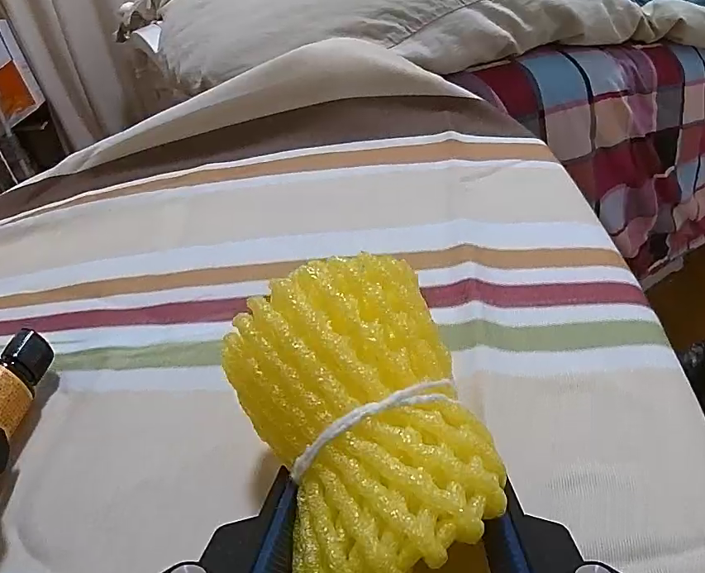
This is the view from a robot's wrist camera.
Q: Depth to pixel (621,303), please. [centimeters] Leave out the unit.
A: 16.2
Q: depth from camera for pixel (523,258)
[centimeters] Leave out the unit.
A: 18.6
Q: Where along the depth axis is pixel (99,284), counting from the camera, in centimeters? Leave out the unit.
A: 22.2
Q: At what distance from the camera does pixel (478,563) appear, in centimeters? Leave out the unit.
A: 10.7
